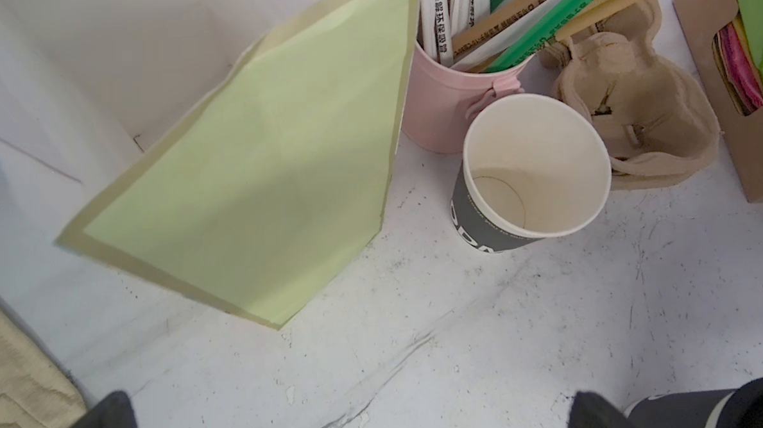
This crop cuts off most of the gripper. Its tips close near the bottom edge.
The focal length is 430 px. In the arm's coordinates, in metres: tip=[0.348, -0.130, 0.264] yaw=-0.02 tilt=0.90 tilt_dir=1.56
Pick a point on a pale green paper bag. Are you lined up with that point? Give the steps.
Pale green paper bag: at (246, 209)
Where the gripper would land if lowered vertically: (355, 400)
Offset right in the picture ≈ -0.036 m
Offset up in the picture ≈ 0.058 m
Picture right, in the arm's axes = (cos(yaw), sin(yaw)) = (cos(-0.02), sin(-0.02)) = (1.000, -0.020)
Picture up, in the arm's axes = (-sin(yaw), cos(yaw)) = (0.020, 1.000)
Move = offset right * picture right + offset up * picture up = -0.036 * (1.000, -0.020) + 0.058 * (0.020, 1.000) = (-0.035, 0.059) m
Goal = tip + move = (0.348, -0.130) + (-0.035, 0.059) = (0.313, -0.071) m
Distance to move = sqrt((-0.035)^2 + 0.059^2) = 0.069 m
Lined up (within 0.02 m)? 0.069 >= 0.02, so no
